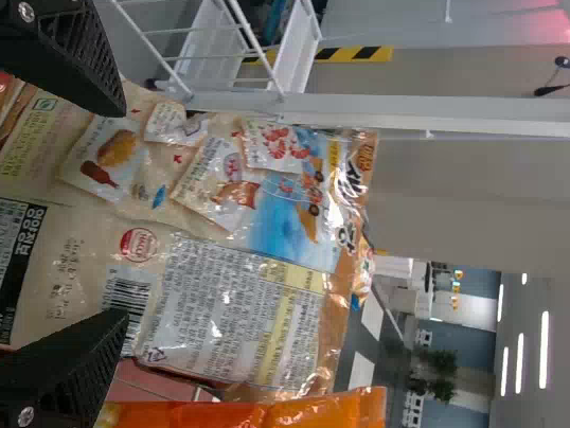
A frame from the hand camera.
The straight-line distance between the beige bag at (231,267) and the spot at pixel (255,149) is 2.3 inches.
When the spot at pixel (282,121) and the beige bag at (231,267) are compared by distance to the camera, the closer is the beige bag at (231,267).
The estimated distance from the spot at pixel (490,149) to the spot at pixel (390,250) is 32.7 inches.
